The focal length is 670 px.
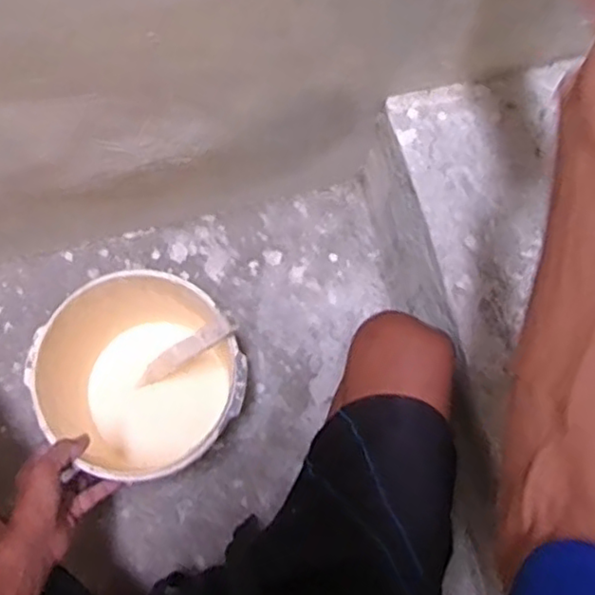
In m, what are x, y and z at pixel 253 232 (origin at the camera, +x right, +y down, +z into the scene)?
(-0.061, -0.091, 0.925)

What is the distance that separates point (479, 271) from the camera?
26.74 inches

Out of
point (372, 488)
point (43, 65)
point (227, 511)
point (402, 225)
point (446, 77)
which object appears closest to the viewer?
point (43, 65)

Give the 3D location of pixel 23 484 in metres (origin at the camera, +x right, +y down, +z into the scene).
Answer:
(-0.249, 0.169, 0.609)

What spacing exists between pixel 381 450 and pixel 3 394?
517 mm

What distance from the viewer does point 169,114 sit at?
61.8cm

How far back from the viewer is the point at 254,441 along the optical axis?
0.872 metres

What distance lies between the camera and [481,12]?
60.0 cm

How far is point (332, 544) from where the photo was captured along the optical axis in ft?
1.857

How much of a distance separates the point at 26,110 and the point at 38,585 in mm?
405

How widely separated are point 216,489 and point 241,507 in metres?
0.037

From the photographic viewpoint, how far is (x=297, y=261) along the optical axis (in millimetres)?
918

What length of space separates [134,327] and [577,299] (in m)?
0.611

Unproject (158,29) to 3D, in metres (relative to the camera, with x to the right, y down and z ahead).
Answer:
(-0.109, -0.209, 0.506)

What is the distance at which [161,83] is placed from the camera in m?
0.571

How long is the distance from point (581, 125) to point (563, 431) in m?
0.171

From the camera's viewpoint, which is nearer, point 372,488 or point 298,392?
point 372,488

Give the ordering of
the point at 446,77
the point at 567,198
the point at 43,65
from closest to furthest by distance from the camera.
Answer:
the point at 567,198, the point at 43,65, the point at 446,77

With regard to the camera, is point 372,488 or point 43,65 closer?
point 43,65

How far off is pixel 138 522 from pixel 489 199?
556mm

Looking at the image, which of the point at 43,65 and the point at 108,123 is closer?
the point at 43,65

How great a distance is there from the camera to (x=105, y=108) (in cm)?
58.8

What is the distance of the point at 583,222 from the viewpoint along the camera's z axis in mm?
393
